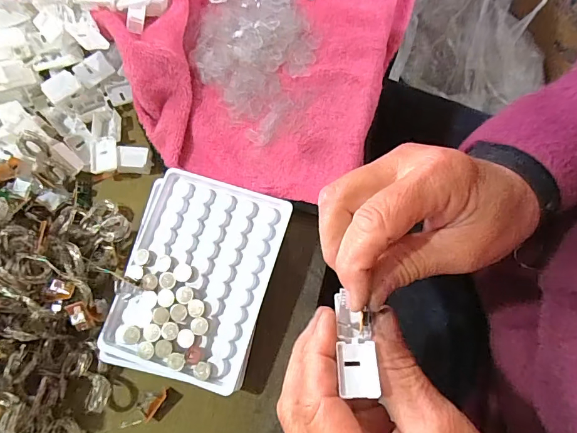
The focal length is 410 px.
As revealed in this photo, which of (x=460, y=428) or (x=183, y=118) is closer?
(x=460, y=428)

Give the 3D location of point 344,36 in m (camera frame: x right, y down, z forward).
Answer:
(0.047, -0.152, 0.342)

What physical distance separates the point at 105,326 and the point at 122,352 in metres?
0.020

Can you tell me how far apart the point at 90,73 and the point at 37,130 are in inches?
2.49

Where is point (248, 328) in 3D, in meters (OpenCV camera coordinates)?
(-0.026, 0.074, 0.268)

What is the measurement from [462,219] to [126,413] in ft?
0.807

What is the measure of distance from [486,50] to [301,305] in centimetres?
104.7

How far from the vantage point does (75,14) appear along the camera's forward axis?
313mm

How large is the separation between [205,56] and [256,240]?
0.165 m

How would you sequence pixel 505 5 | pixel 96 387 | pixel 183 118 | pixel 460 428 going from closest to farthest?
pixel 460 428 < pixel 96 387 < pixel 183 118 < pixel 505 5

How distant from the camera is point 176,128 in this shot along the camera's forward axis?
309 millimetres

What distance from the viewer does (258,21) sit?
33.5cm

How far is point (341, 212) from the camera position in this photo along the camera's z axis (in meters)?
0.215

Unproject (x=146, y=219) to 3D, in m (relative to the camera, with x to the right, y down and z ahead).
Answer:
(-0.100, 0.002, 0.285)

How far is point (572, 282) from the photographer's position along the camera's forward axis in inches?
9.43

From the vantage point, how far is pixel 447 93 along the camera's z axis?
41.97 inches

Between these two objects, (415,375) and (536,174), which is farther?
(536,174)

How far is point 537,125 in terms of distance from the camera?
0.249 meters

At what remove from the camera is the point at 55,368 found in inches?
10.43

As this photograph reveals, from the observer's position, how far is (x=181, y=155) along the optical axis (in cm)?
31.2

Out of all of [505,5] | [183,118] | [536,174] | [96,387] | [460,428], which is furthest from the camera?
[505,5]

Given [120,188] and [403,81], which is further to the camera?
[403,81]

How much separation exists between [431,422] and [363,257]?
81mm
